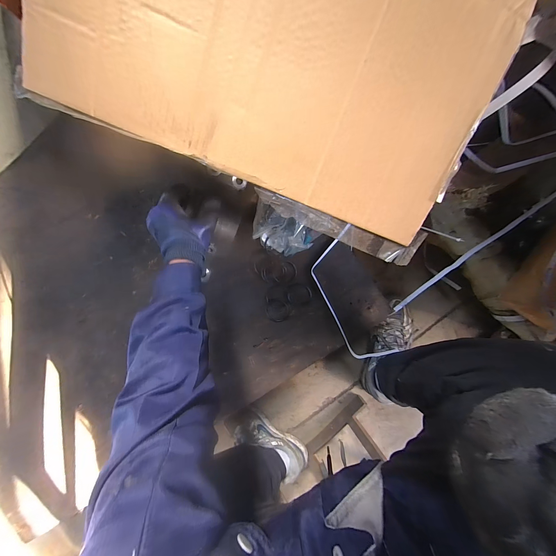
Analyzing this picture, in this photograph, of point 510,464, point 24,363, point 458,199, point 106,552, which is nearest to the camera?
point 510,464

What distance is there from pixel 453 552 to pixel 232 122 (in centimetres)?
38.1

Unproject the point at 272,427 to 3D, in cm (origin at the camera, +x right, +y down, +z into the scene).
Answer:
(-1.7, 43.1, 70.5)

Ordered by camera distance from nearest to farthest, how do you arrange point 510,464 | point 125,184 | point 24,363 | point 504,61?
point 510,464 < point 504,61 < point 125,184 < point 24,363

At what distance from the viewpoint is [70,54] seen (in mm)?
249

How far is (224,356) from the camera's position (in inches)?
22.85

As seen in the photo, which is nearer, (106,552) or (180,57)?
(106,552)

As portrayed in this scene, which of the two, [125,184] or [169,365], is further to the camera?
[125,184]

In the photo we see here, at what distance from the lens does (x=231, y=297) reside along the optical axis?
563mm

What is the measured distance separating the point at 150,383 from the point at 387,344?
1.648 ft

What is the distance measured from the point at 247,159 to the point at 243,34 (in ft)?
0.344

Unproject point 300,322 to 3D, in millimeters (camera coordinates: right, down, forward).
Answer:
(51, 100, 546)

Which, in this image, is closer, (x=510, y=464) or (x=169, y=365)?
(x=510, y=464)

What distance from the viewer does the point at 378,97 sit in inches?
8.83

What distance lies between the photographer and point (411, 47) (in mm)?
214

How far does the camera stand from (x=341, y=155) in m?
0.240

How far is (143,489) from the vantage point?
196 mm

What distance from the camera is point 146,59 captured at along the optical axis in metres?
0.240

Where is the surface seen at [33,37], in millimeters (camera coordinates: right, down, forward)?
(-252, -247, 251)

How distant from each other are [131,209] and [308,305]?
476mm

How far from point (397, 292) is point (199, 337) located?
20.52 inches

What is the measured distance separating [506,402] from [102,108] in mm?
414

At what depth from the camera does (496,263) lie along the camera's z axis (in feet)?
1.677
